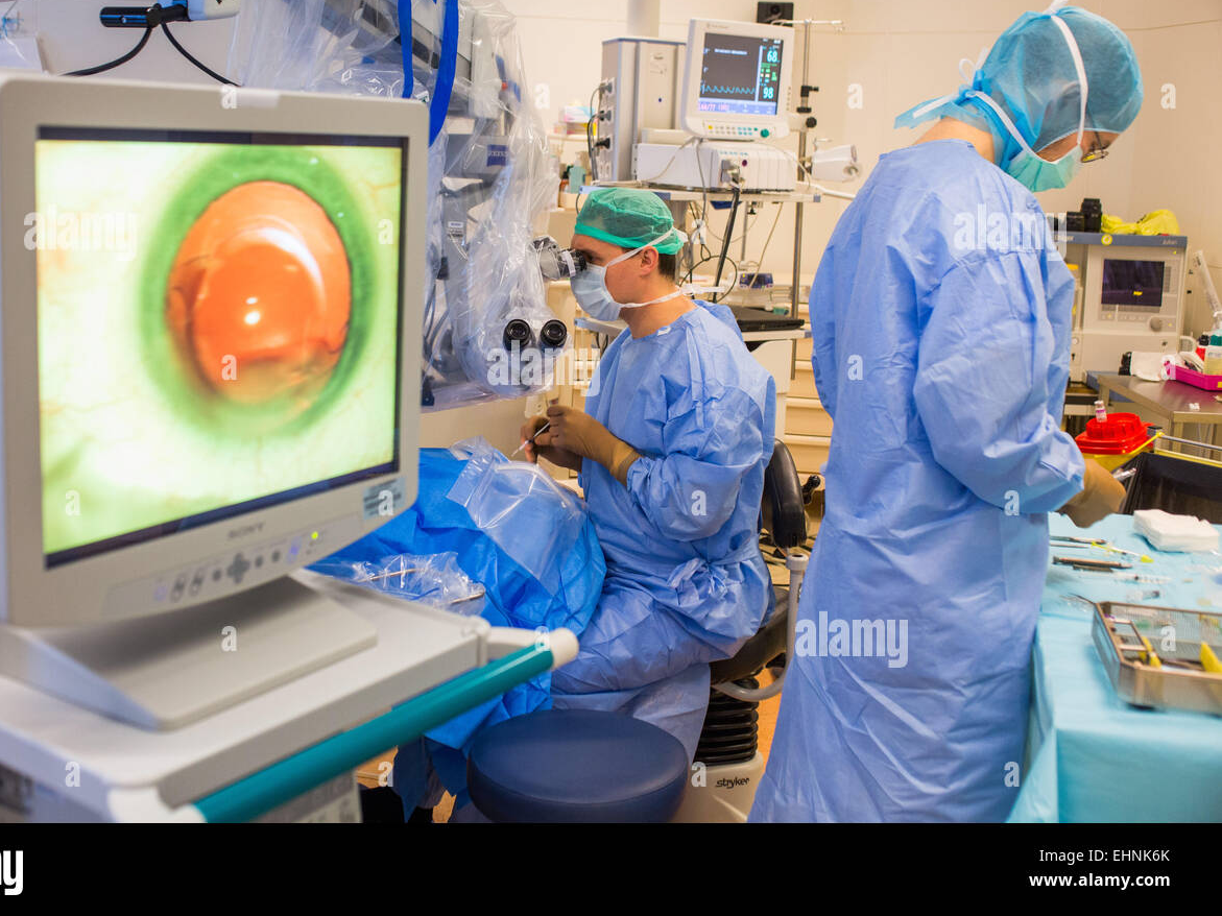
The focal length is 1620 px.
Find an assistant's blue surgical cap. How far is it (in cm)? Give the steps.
Position in the image: (1049, 81)
Endpoints: (896, 122), (1135, 57)
Size in the image = sqrt((1135 - 896)^2 + (122 - 57)^2) = 248 px
Actual size ≈ 31.5 cm
Distance from the camera = focal length * actual size / size in the image = 1620 * 31.5 / 248 = 205.8 cm
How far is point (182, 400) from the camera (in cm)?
140.8
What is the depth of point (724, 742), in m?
2.548
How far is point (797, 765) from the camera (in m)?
2.127
